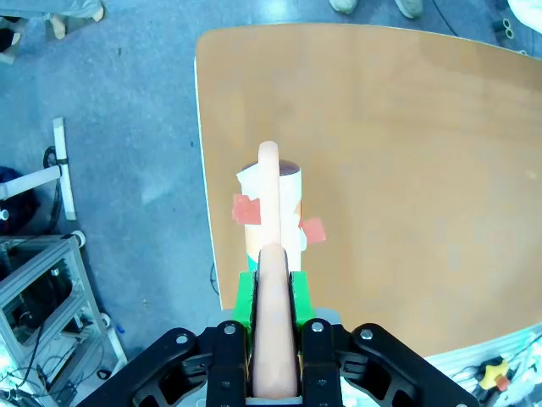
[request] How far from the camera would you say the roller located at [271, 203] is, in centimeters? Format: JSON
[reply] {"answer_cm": 17.7}
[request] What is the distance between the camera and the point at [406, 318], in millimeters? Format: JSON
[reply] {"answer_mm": 496}
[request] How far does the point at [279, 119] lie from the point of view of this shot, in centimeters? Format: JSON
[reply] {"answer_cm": 40.8}
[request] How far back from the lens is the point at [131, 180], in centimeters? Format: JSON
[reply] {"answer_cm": 138.4}
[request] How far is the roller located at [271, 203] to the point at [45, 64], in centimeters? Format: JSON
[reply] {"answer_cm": 178.4}
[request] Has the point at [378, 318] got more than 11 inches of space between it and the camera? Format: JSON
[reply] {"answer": true}
